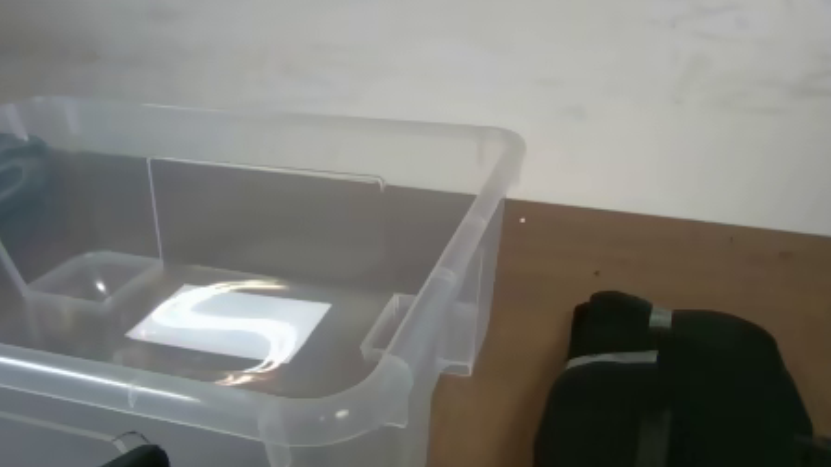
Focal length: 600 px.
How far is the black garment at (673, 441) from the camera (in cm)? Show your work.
Physical size ≈ 12.1 cm
Opposite edges: (536, 441), (794, 441)
Size in the image = 794 − 536 = 258 px
Depth = focal length × physical size ÷ size in the image = 600 × 12.1 ÷ 258 = 28.1 cm
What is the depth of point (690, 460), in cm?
26.3
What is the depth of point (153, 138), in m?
0.447
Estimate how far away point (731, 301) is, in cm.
46.6
